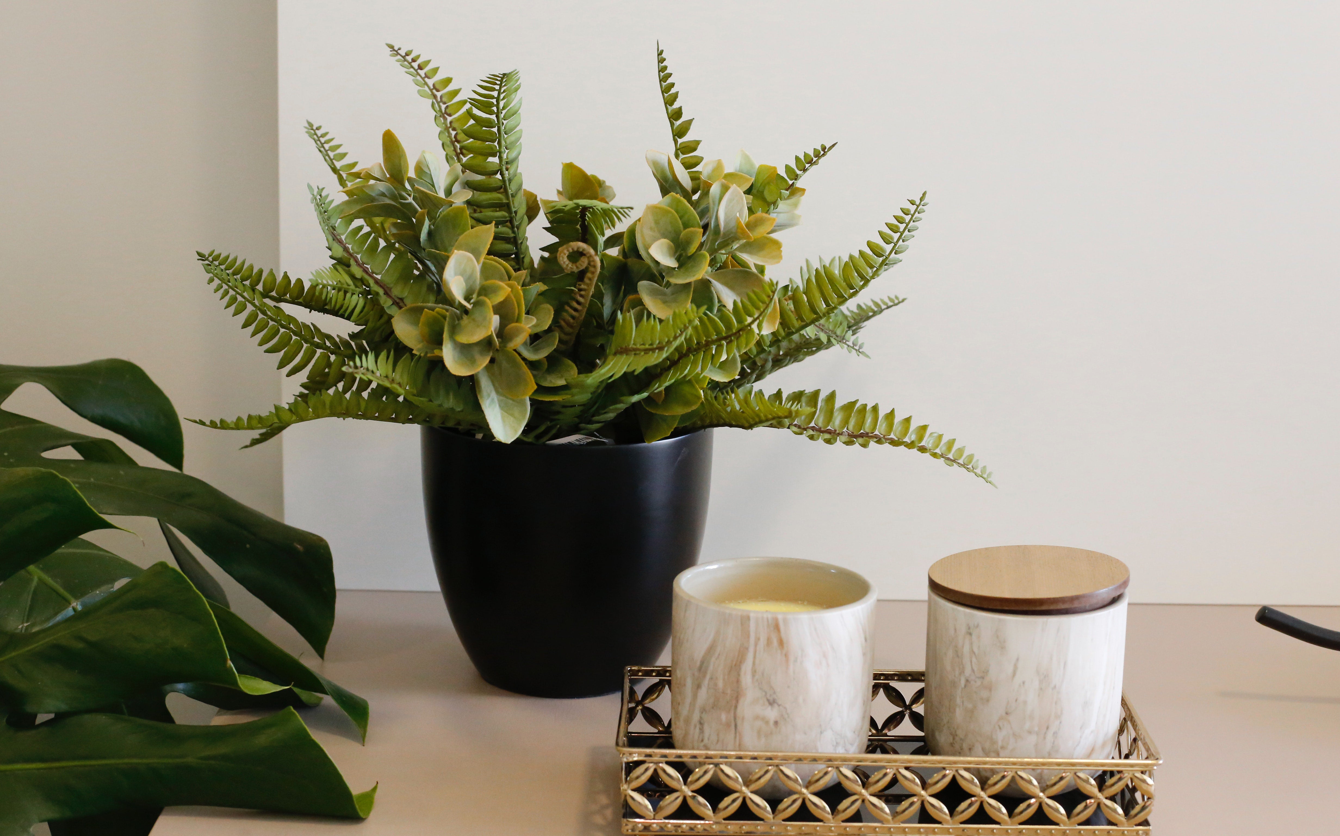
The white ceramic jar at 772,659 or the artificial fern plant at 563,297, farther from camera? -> artificial fern plant
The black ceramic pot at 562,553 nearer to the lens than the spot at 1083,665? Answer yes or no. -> No
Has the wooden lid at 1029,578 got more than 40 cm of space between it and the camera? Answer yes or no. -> Yes
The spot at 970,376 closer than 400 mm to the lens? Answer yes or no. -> No
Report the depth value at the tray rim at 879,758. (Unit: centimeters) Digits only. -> 57.7
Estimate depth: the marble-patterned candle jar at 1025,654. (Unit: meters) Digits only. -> 0.572
